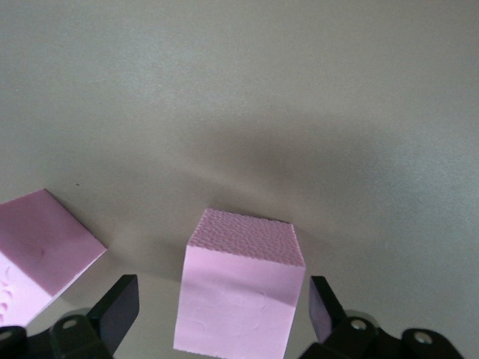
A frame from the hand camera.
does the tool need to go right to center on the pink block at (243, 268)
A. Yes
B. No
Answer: A
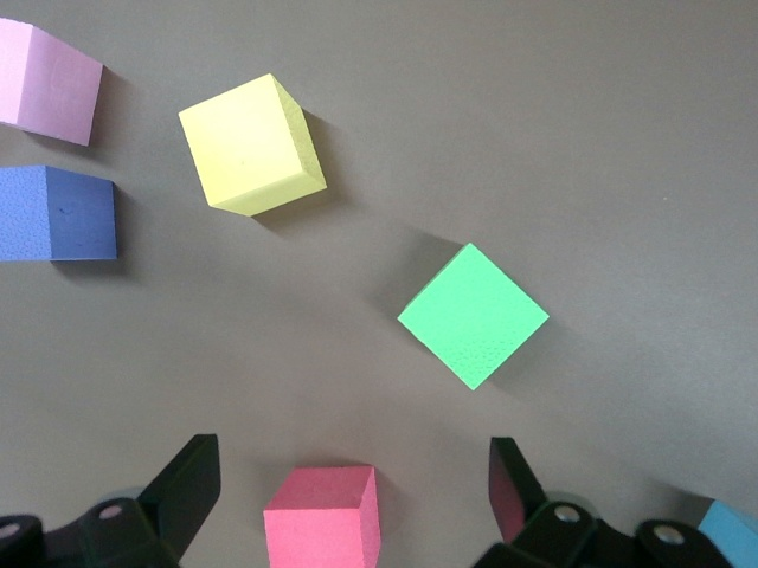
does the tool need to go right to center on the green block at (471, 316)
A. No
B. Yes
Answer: B
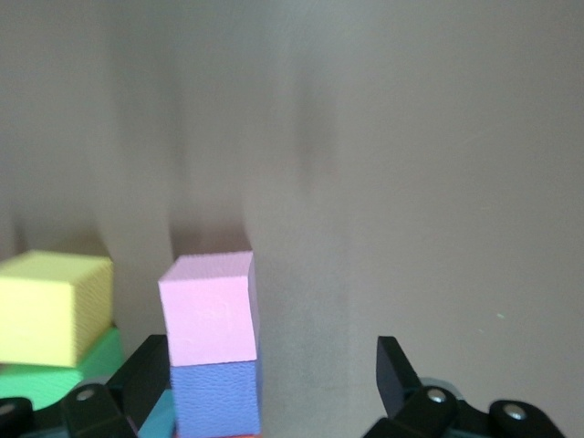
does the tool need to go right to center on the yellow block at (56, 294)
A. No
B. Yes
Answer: A
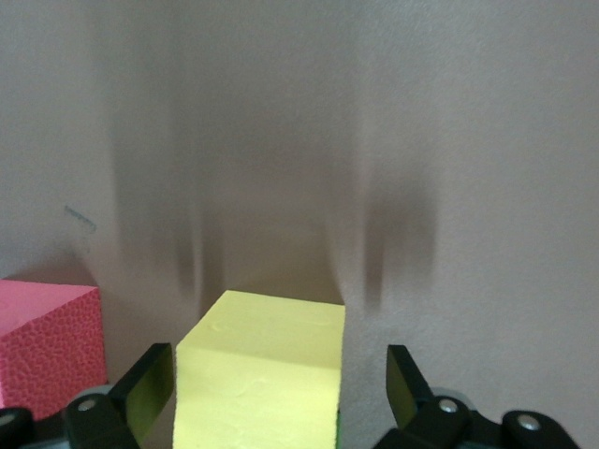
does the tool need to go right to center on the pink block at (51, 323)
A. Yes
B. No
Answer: B
